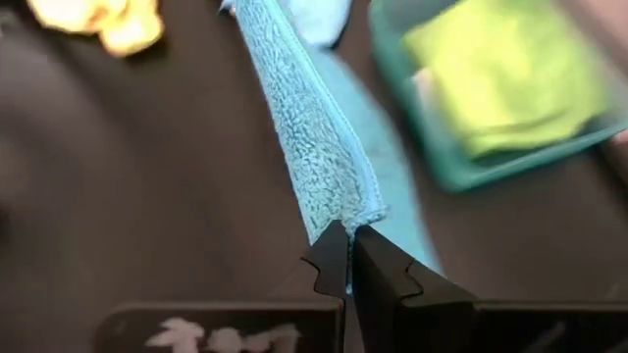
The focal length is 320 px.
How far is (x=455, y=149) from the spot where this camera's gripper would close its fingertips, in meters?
0.259

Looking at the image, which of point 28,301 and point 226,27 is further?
point 226,27

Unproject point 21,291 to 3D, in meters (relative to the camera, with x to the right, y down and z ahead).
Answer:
(-0.324, 0.125, 0.345)

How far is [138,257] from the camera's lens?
1.148 feet

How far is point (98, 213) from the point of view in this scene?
0.375 meters

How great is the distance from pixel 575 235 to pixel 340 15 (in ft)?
1.272

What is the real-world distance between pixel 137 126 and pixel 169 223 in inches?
5.90

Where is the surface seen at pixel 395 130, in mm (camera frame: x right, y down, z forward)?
(98, -58, 387)

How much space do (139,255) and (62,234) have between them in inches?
4.15

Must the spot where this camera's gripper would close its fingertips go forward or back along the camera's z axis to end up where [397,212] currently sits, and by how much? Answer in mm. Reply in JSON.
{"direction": "forward", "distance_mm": 232}

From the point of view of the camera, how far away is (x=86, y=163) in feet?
1.326

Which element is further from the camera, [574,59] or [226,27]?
[226,27]

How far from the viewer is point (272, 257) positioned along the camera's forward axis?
1.108ft

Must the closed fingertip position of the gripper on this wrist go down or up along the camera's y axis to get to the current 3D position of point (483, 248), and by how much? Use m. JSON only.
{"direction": "down", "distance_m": 0.054}

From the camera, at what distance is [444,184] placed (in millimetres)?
351

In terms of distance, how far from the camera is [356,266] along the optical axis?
0.087 m

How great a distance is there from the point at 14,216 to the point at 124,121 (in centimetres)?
17.0

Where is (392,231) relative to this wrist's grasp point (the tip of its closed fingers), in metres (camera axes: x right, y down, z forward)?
(0.069, 0.038, 0.223)

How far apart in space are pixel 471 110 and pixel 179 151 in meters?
0.347

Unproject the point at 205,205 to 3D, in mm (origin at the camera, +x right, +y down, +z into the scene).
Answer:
(-129, 32, 368)

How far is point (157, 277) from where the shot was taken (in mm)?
339

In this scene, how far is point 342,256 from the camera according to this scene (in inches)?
2.96

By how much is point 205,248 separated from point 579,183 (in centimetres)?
41.6

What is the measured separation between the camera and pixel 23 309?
13.25 inches
